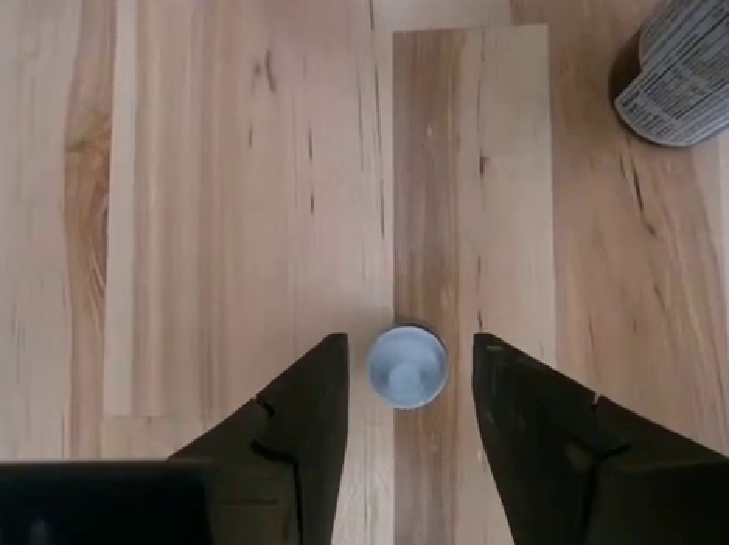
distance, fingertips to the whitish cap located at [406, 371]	0.005m.
